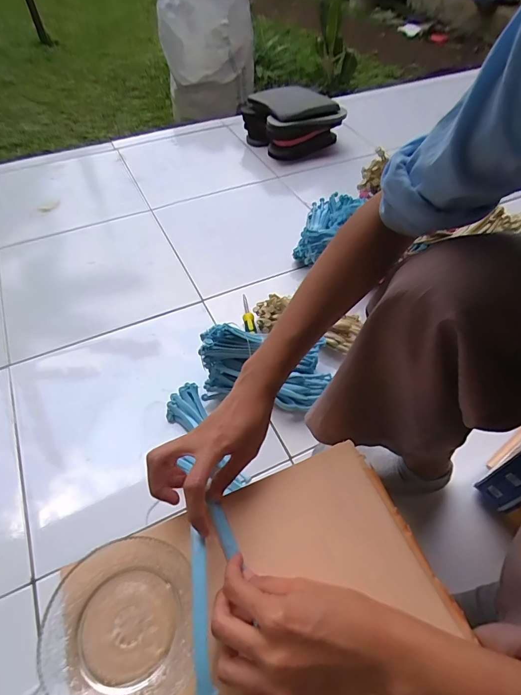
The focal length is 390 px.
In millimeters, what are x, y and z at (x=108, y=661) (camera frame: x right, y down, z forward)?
(-110, 226, 272)

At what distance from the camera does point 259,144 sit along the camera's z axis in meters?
1.199

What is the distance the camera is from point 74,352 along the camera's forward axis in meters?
0.698

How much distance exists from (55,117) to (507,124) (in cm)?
217.5

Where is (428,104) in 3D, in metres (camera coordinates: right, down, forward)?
(0.651, -0.944, 1.522)

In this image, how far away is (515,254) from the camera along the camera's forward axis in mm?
299

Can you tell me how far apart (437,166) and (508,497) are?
46.1 cm

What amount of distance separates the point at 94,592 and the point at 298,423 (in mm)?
413

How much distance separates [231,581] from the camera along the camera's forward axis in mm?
274

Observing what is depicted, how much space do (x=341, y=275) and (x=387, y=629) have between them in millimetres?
276

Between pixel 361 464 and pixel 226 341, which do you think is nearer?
pixel 361 464

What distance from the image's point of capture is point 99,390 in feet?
2.182

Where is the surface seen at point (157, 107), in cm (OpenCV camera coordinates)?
(-55.6, -129.6, 210.4)

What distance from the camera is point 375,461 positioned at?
0.571m

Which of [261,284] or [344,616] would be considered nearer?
[344,616]

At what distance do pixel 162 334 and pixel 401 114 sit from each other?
1.329m

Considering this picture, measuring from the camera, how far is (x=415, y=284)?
12.17 inches

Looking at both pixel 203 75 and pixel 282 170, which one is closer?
pixel 282 170

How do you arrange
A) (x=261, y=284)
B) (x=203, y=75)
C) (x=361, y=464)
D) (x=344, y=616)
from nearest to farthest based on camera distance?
(x=344, y=616)
(x=361, y=464)
(x=261, y=284)
(x=203, y=75)

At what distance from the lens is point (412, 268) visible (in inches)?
12.58

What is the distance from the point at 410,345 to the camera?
325 mm

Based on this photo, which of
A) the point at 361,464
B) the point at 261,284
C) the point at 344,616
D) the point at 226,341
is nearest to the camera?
the point at 344,616

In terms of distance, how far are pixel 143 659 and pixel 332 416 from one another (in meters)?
0.272
